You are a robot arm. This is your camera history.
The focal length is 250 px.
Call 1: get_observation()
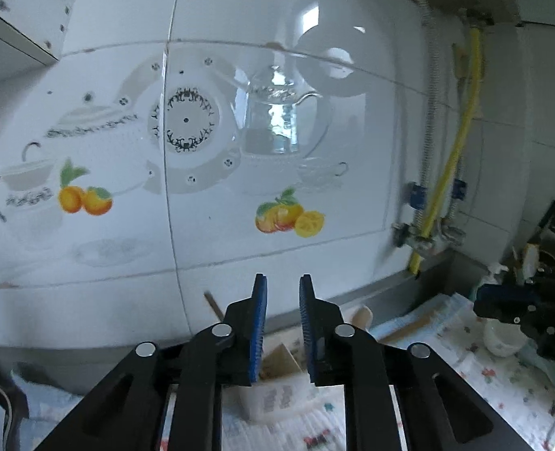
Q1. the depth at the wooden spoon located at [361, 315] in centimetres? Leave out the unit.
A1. 33.0

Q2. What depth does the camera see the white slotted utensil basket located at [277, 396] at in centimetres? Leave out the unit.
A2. 24.5

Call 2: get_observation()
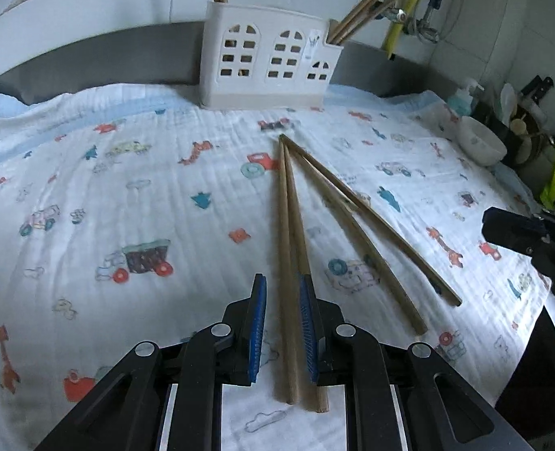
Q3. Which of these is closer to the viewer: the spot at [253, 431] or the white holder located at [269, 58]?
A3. spot at [253, 431]

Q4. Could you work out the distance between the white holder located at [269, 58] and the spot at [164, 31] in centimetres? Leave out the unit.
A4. 16.3

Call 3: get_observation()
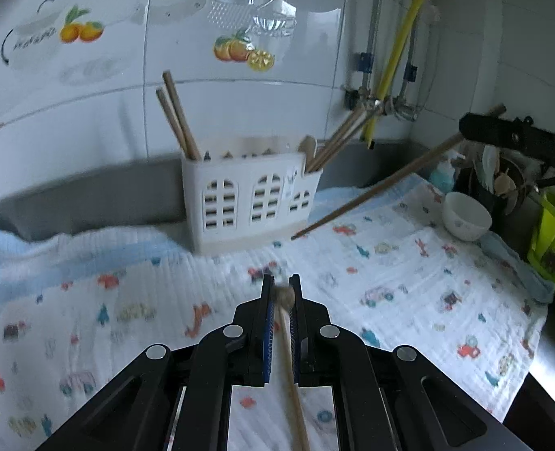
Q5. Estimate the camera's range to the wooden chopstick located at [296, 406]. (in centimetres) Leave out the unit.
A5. 18.4

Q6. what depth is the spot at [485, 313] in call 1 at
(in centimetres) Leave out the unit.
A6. 12.9

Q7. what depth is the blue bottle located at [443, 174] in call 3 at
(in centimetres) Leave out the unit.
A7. 48.8

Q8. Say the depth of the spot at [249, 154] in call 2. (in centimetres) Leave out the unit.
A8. 23.5

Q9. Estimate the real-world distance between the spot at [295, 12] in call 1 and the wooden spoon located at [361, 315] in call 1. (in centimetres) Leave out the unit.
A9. 41.4

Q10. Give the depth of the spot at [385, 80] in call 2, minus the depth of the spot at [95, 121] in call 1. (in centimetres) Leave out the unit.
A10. 29.2

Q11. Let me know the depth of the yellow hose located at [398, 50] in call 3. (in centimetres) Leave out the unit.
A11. 36.8

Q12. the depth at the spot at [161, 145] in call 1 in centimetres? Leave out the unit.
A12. 21.9

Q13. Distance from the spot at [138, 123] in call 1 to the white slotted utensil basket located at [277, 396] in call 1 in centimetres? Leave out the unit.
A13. 33.2

